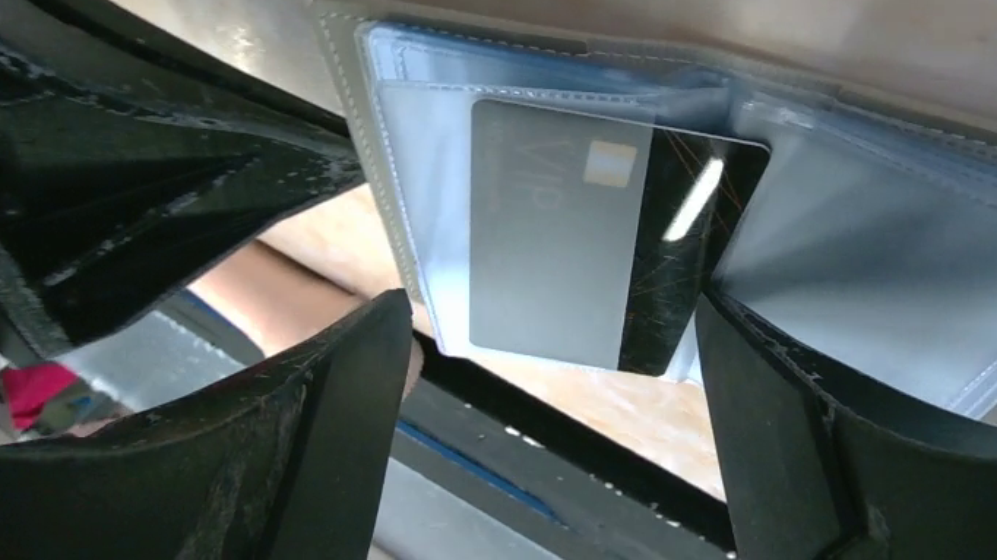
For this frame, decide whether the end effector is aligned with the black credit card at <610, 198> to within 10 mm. no
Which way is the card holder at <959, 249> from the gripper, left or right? right
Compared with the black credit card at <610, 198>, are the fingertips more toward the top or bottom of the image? bottom
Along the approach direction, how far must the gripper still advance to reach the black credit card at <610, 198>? about 0.5 cm
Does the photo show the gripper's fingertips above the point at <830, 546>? yes
